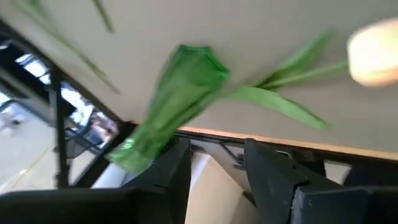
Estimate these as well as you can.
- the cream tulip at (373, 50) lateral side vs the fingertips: Right
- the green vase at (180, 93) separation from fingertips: 4 inches
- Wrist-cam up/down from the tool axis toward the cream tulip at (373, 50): Up
